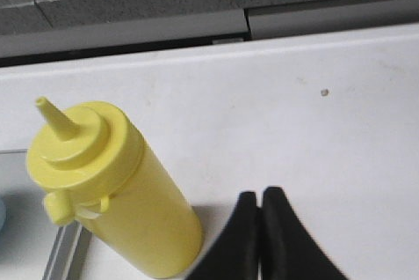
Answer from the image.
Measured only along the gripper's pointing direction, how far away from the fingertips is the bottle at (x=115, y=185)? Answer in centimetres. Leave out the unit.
11.1
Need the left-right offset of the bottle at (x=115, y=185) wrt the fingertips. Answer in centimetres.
8.4 left
